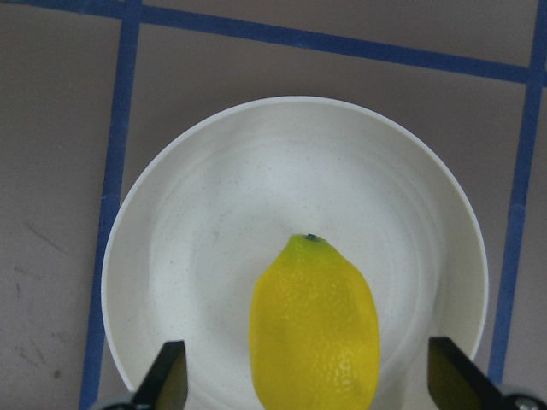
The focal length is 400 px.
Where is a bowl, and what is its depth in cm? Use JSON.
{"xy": [270, 170], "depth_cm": 22.1}
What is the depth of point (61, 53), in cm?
21.6
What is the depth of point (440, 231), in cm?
21.9
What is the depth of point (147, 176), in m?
0.193
